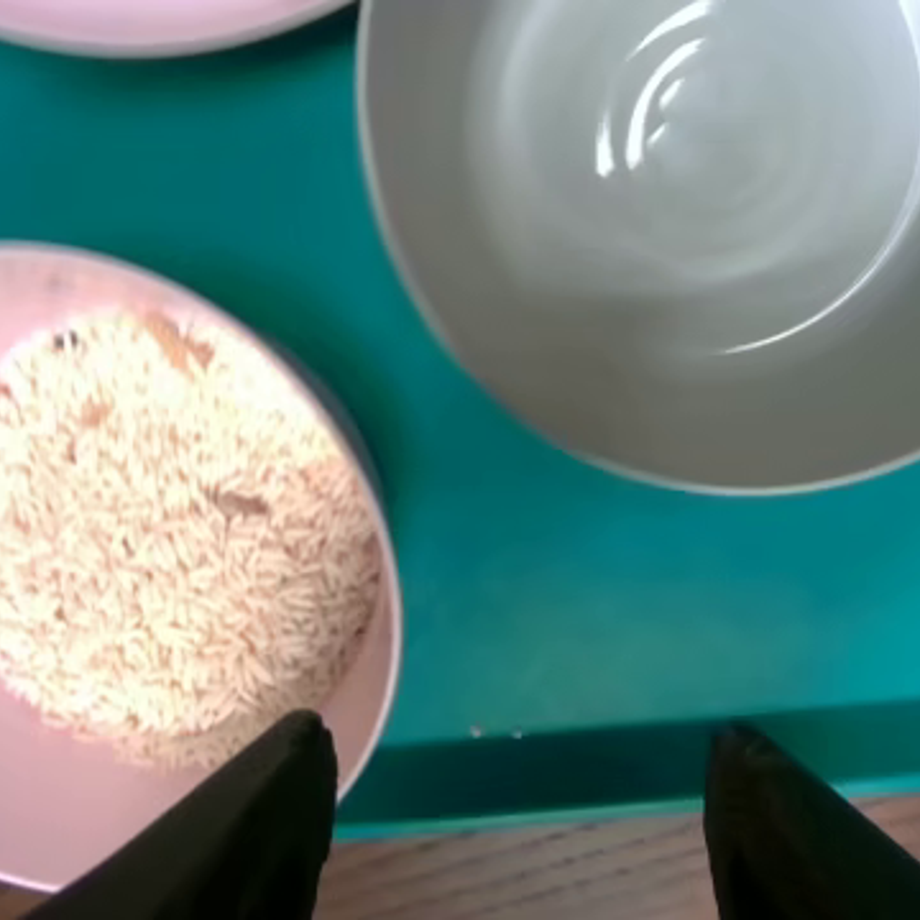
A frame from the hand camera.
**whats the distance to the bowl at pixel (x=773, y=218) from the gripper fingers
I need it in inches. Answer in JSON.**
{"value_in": 4.7}

